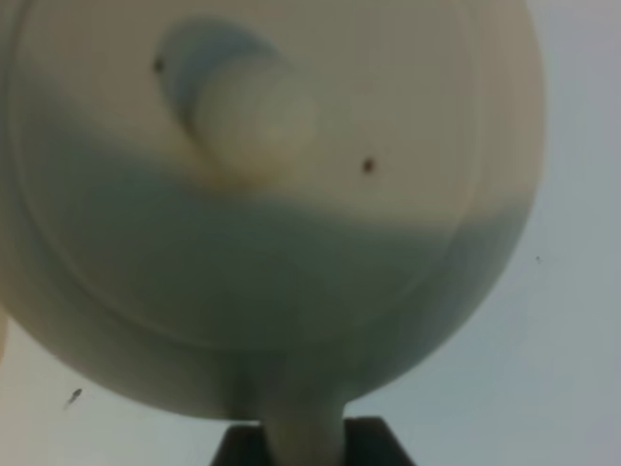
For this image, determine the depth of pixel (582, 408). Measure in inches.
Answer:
19.2 inches
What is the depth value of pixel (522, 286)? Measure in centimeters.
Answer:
48.7 centimeters
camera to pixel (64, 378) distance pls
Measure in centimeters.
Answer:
30.7 centimeters
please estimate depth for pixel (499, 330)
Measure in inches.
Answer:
19.6 inches
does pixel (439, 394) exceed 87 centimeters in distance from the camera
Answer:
No
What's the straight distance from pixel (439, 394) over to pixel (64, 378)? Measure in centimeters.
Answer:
28.3 centimeters
